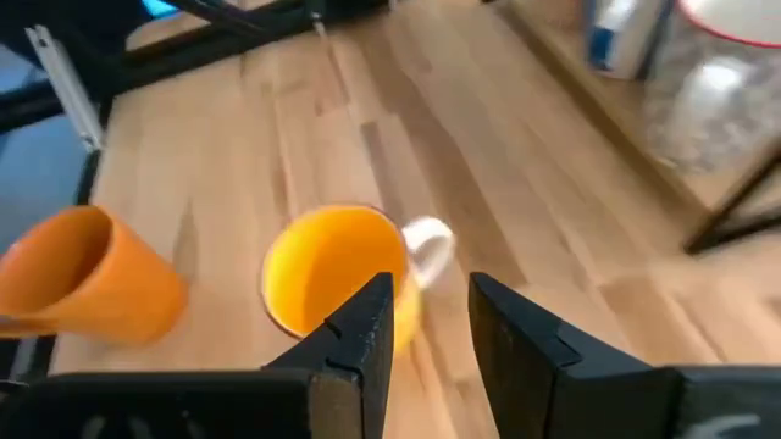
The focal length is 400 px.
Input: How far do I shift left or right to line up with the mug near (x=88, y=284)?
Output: Left: 21.3 centimetres.
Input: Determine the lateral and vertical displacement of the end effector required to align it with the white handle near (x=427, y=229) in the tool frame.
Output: Right: 0.8 centimetres, then down: 3.7 centimetres.
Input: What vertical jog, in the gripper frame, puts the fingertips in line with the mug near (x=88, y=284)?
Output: Down: 7.4 centimetres.
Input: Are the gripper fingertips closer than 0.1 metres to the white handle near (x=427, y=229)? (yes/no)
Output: No.
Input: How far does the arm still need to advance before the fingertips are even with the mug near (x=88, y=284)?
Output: 12.9 centimetres.
